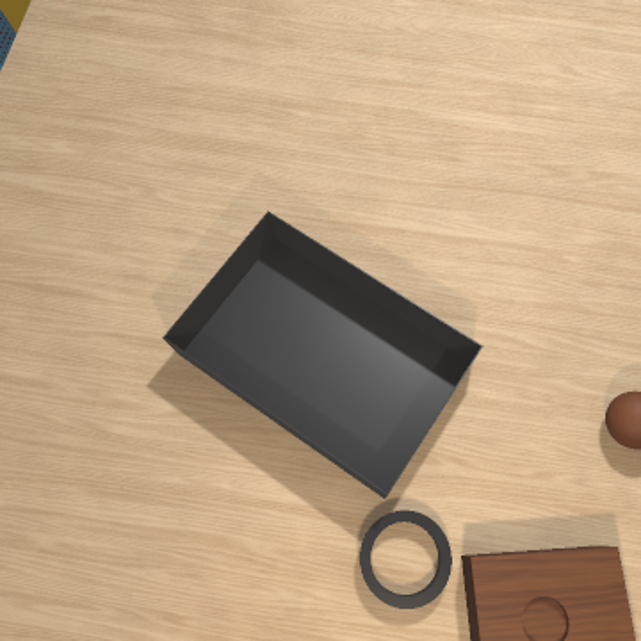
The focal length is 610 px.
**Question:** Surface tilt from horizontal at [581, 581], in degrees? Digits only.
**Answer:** 0

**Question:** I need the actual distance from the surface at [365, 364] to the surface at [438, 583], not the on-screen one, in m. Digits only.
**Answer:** 0.261

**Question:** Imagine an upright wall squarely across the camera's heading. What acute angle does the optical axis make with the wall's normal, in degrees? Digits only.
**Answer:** 70

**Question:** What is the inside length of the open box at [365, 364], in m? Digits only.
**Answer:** 0.302

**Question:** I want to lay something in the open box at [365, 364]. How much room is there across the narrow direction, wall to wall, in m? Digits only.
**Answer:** 0.194

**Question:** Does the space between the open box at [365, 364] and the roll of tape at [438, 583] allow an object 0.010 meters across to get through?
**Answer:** yes

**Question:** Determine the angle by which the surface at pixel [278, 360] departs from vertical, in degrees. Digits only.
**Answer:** 90

